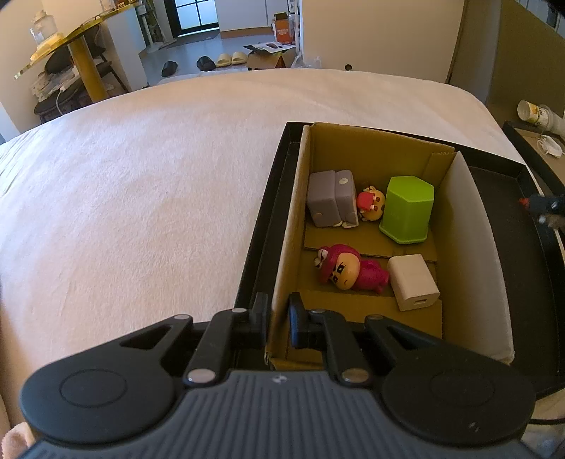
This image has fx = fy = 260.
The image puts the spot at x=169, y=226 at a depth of 0.294 m.
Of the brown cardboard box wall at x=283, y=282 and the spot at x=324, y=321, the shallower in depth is the spot at x=324, y=321.
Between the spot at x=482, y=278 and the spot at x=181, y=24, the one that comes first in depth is the spot at x=482, y=278.
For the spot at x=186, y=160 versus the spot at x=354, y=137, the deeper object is the spot at x=186, y=160.
